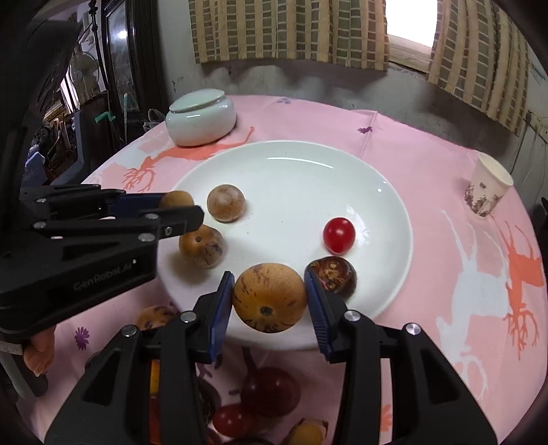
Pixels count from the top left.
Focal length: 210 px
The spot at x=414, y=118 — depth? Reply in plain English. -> 65.7 centimetres, roughly.
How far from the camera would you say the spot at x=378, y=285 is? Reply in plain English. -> 15.1 centimetres from the camera.
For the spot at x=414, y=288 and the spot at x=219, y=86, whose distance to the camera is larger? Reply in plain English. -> I'd go with the spot at x=219, y=86.
